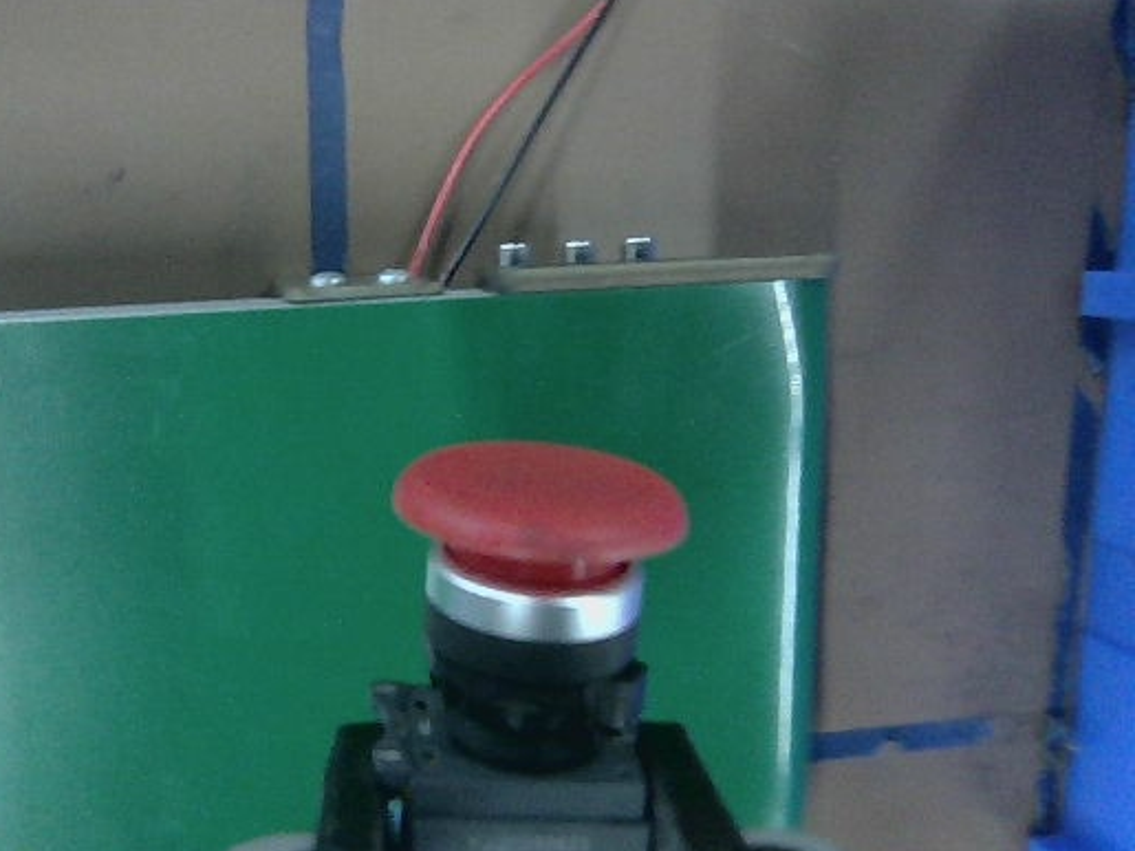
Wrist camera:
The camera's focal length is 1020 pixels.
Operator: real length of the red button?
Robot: Somewhere around 41 millimeters.
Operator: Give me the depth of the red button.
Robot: Approximately 137 millimeters.
